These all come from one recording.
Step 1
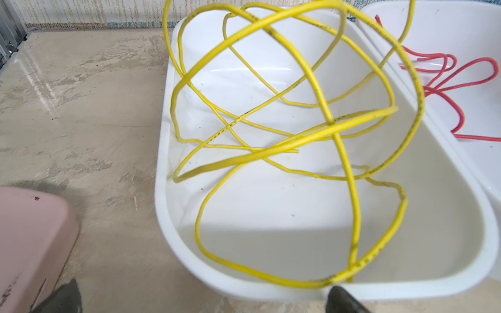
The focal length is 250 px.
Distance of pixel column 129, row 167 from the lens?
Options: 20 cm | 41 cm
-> 20 cm
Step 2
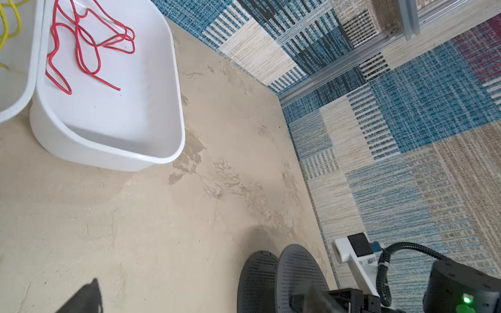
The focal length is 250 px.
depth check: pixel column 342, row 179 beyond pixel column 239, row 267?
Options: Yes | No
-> Yes
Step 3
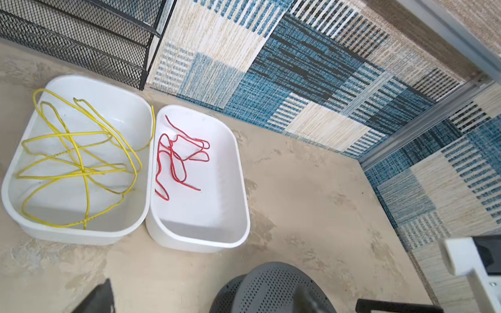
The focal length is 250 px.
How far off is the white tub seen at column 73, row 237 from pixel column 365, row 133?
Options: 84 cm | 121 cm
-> 84 cm
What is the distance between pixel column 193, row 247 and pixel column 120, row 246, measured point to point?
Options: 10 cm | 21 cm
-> 10 cm
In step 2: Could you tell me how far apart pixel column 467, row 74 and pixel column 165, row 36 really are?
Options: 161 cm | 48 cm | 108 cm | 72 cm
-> 72 cm
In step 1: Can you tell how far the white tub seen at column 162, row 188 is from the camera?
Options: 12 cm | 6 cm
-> 12 cm
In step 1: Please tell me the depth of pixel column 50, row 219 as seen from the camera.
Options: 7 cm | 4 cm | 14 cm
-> 14 cm
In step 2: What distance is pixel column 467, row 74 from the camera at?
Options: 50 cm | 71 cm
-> 71 cm
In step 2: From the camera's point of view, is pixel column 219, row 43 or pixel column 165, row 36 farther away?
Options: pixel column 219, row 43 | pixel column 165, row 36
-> pixel column 219, row 43
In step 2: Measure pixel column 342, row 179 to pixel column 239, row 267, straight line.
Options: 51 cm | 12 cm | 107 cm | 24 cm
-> 51 cm
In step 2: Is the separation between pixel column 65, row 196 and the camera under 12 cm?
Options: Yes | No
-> No
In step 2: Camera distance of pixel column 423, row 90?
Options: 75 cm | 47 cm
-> 75 cm
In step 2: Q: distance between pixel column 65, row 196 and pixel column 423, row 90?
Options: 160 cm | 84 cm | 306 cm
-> 84 cm
